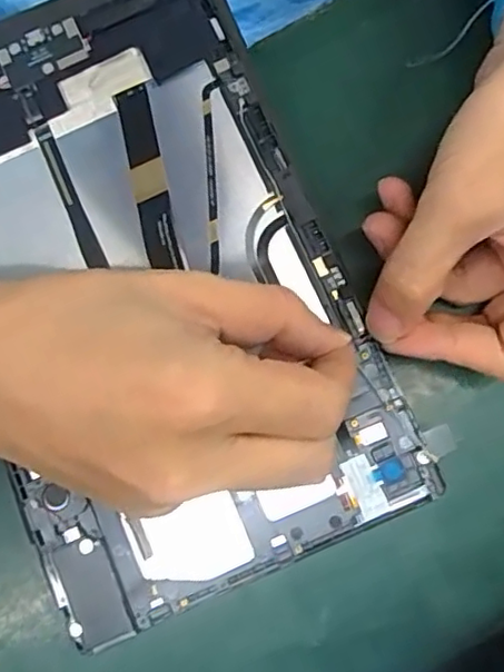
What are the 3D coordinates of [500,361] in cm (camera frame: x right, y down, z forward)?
(8.8, 0.9, 23.4)

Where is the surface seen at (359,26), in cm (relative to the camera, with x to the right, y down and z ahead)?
(4.9, -14.2, 29.3)

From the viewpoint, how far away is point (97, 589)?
24.8 centimetres

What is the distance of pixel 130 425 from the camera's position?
0.582 feet

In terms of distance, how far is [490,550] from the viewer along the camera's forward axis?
26.3cm

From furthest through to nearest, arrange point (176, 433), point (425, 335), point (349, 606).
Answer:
point (349, 606) → point (425, 335) → point (176, 433)

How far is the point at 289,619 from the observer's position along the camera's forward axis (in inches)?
10.62

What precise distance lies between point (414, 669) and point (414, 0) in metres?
0.283

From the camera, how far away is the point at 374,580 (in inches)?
10.56

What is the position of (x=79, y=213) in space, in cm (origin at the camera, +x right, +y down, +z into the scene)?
(-7.1, -5.1, 26.8)

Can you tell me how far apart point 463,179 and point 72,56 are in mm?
174

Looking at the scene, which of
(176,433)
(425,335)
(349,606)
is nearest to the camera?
(176,433)

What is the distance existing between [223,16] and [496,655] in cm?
28.3

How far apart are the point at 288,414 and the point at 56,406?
6.6 centimetres

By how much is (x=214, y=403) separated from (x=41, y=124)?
166mm

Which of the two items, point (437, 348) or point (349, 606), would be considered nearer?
point (437, 348)

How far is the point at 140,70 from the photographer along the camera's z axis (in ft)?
0.892

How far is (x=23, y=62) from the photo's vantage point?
27.4 cm

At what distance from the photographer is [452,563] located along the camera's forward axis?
0.265 m

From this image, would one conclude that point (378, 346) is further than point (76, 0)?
No

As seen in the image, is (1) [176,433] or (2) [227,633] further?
(2) [227,633]

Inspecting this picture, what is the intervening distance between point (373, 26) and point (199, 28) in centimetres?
8.1

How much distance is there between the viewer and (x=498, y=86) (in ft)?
0.669
